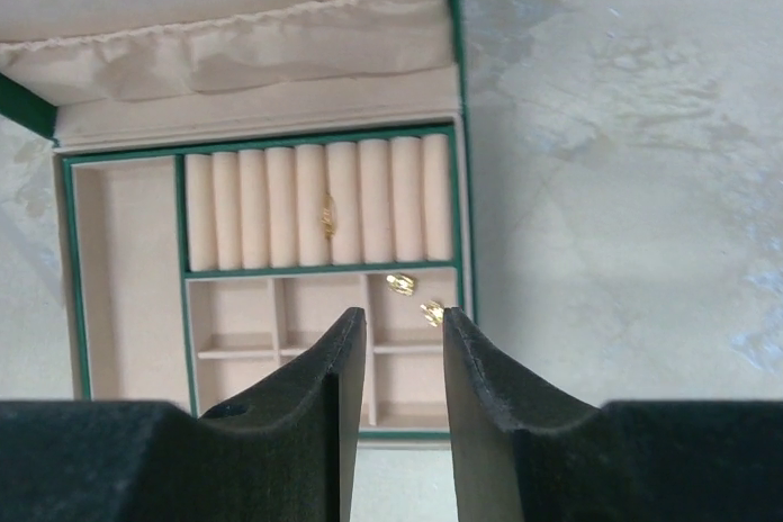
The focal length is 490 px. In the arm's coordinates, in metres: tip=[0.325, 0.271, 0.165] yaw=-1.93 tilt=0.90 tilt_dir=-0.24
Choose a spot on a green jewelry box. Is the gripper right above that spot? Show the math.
Green jewelry box: pixel (249, 114)
Going straight down, the gripper lands at: (436, 295)
Error right in the image ≈ -0.094 m
Error up in the image ≈ 0.093 m
Image right, in the arm's axes = (cos(yaw), sin(yaw)) = (cos(-1.93), sin(-1.93)) = (-0.352, -0.936)
Image up, in the arm's axes = (-sin(yaw), cos(yaw)) = (0.936, -0.352)
Move = error right × image right + error up × image up = -0.094 × (-0.352, -0.936) + 0.093 × (0.936, -0.352) = (0.120, 0.055) m
New position = tip + move = (0.325, 0.271) + (0.120, 0.055) = (0.445, 0.326) m
Length of the move = √(0.120² + 0.055²) = 0.132 m
Lined up (within 0.02 m)? 0.132 ≥ 0.02, so no
